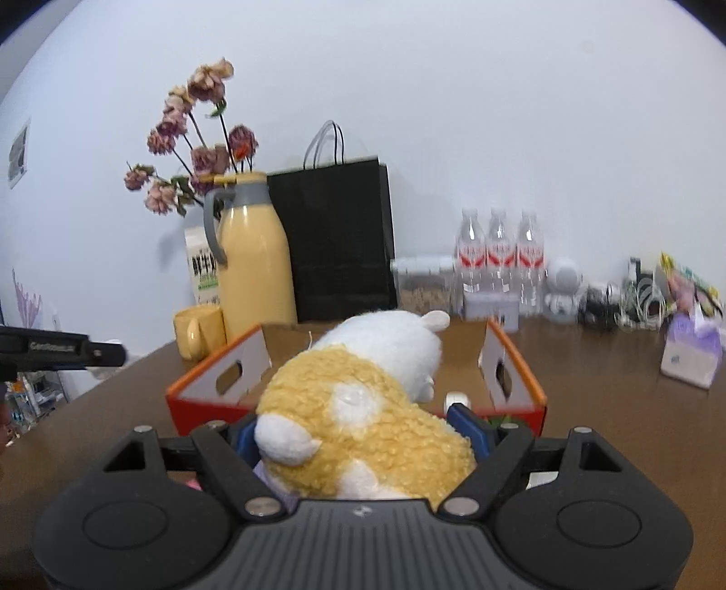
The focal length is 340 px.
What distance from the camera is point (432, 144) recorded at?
0.63 meters

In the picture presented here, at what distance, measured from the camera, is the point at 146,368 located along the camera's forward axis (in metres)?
0.51

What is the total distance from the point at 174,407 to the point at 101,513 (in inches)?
10.43

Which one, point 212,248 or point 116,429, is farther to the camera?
point 212,248

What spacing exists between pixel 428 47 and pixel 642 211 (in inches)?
24.23

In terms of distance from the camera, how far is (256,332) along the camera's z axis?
452mm

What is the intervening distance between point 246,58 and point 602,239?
3.211 feet

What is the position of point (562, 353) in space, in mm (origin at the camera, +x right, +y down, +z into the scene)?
(314, 40, 468)

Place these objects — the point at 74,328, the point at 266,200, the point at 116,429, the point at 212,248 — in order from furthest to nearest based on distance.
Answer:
1. the point at 74,328
2. the point at 266,200
3. the point at 212,248
4. the point at 116,429

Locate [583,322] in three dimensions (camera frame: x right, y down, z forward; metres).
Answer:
(0.456, -0.011, 0.595)

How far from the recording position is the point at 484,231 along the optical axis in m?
0.65

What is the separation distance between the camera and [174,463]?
0.265 feet

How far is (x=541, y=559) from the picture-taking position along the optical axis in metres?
0.04

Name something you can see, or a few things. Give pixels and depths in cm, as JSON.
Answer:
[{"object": "box", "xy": [513, 377], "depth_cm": 30.1}, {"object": "plush toy", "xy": [363, 409], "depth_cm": 9.9}]

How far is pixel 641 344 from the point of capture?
457 millimetres

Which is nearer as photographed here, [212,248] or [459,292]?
[212,248]

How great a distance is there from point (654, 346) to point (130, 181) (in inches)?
44.65

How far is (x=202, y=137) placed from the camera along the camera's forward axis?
71.9cm
